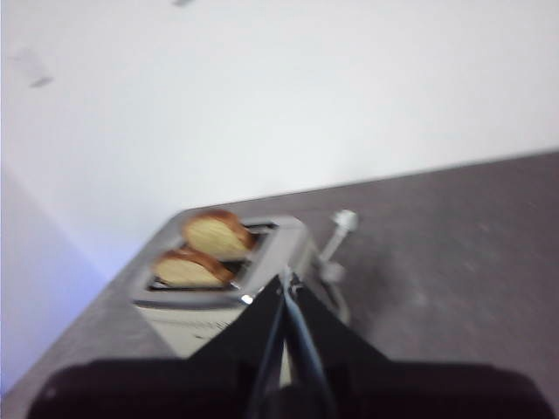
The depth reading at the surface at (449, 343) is 0.484 m.
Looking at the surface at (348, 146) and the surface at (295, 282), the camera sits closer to the surface at (295, 282).
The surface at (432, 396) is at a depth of 0.053 m.
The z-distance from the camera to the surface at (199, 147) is 1.020 m.
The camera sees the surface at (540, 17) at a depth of 0.581 m.
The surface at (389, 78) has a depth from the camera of 0.727 m.
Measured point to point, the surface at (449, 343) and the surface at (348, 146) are 0.481 m apart.
